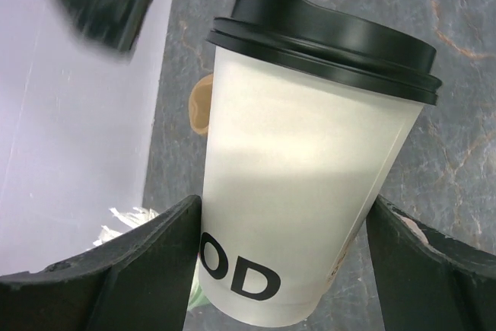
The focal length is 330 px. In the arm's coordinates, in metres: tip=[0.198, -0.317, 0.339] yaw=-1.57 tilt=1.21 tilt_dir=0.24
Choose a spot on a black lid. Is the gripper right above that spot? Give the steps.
Black lid: at (290, 33)
Spot straight below the gripper: (283, 201)
Offset right in the image: about 0.040 m
Offset up in the image: about 0.035 m
Image right, in the arm's axes = (cos(yaw), sin(yaw)) = (cos(-1.57), sin(-1.57)) = (0.001, -1.000)
Image up, in the arm's axes = (-sin(yaw), cos(yaw)) = (1.000, 0.001)
Move = offset right * image right + offset up * image up = 0.040 * (0.001, -1.000) + 0.035 * (1.000, 0.001) = (0.035, -0.040) m
New position = tip + move = (0.198, -0.317) + (0.035, -0.040) = (0.233, -0.357) m
Distance to move = sqrt(0.035^2 + (-0.040)^2) = 0.053 m
Lined up (within 0.02 m)? 0.053 >= 0.02, so no
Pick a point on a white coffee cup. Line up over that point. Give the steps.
White coffee cup: at (306, 136)
Spot straight below the gripper: (283, 201)
Offset right in the image: about 0.036 m
Offset up in the image: about 0.011 m
Image right, in the arm's axes = (cos(yaw), sin(yaw)) = (cos(-1.57), sin(-1.57)) = (0.001, -1.000)
Image up, in the arm's axes = (-sin(yaw), cos(yaw)) = (1.000, 0.001)
Move = offset right * image right + offset up * image up = 0.036 * (0.001, -1.000) + 0.011 * (1.000, 0.001) = (0.011, -0.036) m
New position = tip + move = (0.198, -0.317) + (0.011, -0.036) = (0.209, -0.353) m
Distance to move = sqrt(0.011^2 + (-0.036)^2) = 0.038 m
Lined up to begin with (within 0.02 m)? 0.038 >= 0.02, so no
